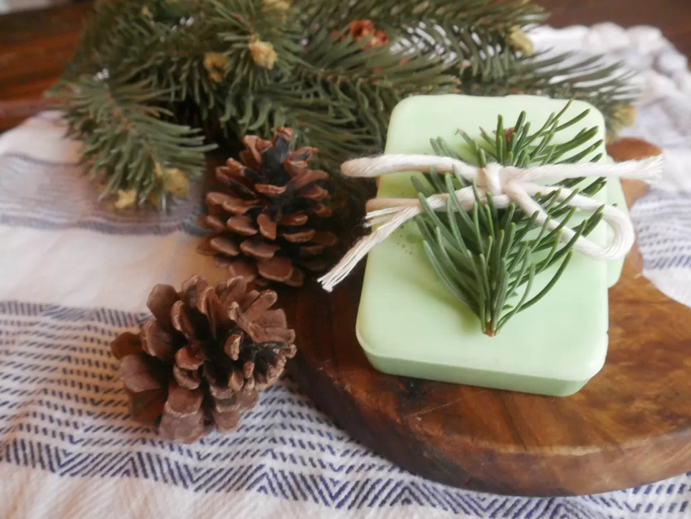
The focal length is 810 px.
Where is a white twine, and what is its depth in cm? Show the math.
Position in the image: (501, 196)
Opposite edges: (366, 206), (659, 173)
Size in the image = √((659 - 366)² + (206 - 173)²) = 295 px
Real size ≈ 7.8 cm
Distance = focal length · real size / size in the image = 810 · 7.8 / 295 = 21.4 cm
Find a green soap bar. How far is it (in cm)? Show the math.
Position in the image: (443, 321)
Opposite edges: (437, 97), (504, 387)
Size in the image = √((504 - 437)² + (387 - 97)²) = 298 px
Real size ≈ 7.7 cm
Distance = focal length · real size / size in the image = 810 · 7.7 / 298 = 20.9 cm
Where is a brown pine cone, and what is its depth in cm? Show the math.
Position in the image: (203, 356)
Opposite edges: (130, 407), (277, 297)
Size in the image = √((277 - 130)² + (407 - 297)²) = 184 px
Real size ≈ 4.9 cm
Distance = focal length · real size / size in the image = 810 · 4.9 / 184 = 21.6 cm
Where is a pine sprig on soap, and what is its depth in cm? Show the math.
Position in the image: (504, 233)
Opposite edges: (464, 302), (568, 105)
Size in the image = √((568 - 464)² + (302 - 105)²) = 223 px
Real size ≈ 5.8 cm
Distance = focal length · real size / size in the image = 810 · 5.8 / 223 = 21.1 cm
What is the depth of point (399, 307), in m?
0.212
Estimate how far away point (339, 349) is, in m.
0.230
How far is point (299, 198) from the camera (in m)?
0.242
